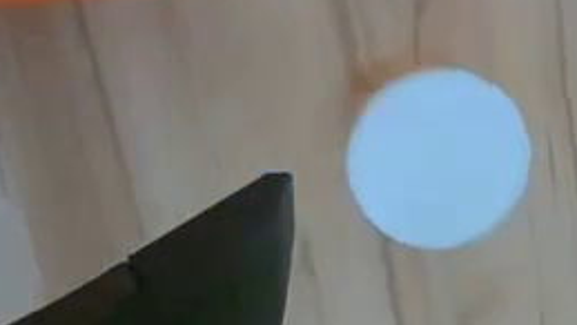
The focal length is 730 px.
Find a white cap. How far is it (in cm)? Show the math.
Position in the image: (437, 159)
Endpoints: (346, 159), (531, 159)
Size in pixels = 531 - 346 = 185 px
True size ≈ 4.5 cm
Distance = focal length × true size / size in pixels = 730 × 4.5 / 185 = 17.8 cm
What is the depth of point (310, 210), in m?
0.24
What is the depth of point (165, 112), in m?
0.23
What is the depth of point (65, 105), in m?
0.23
